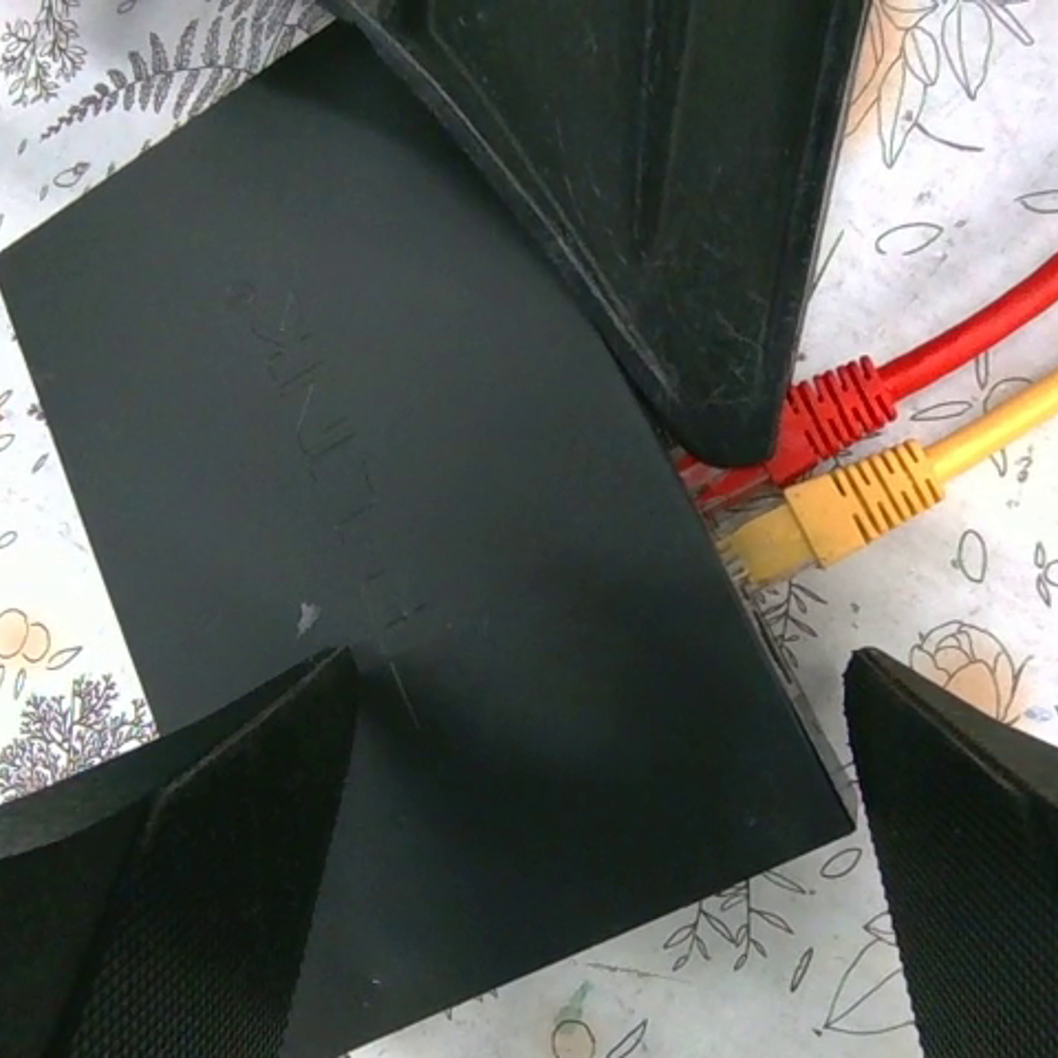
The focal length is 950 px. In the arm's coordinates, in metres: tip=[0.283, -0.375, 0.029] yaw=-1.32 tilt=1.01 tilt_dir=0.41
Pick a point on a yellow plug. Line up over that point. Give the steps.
Yellow plug: pixel (838, 512)
Where the gripper would land: (605, 658)
Error right in the image ≈ 0.036 m
Error up in the image ≈ 0.023 m
Image right, in the arm's axes = (cos(yaw), sin(yaw)) = (cos(-1.32), sin(-1.32)) = (0.248, -0.969)
Image up, in the arm's axes = (-sin(yaw), cos(yaw)) = (0.969, 0.248)
Move = error right * image right + error up * image up = 0.036 * (0.248, -0.969) + 0.023 * (0.969, 0.248) = (0.031, -0.029) m
Goal = tip + move = (0.283, -0.375) + (0.031, -0.029) = (0.314, -0.404) m
Length of the move = sqrt(0.031^2 + (-0.029)^2) = 0.042 m
Already lined up (within 0.02 m)? 0.042 >= 0.02, so no
